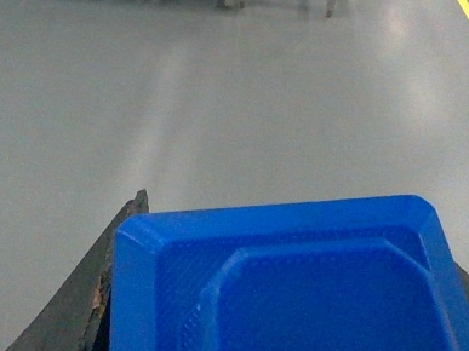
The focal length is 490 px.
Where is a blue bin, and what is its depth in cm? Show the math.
Position in the image: (335, 294)
Opposite edges: (113, 294), (464, 294)
Size in pixels = 464 - 113 = 351 px
Actual size: about 4.7 cm
Depth = focal length * actual size / size in pixels = 490 * 4.7 / 351 = 6.6 cm
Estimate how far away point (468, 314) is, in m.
0.064
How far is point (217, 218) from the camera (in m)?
0.070
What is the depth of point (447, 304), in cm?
6.3
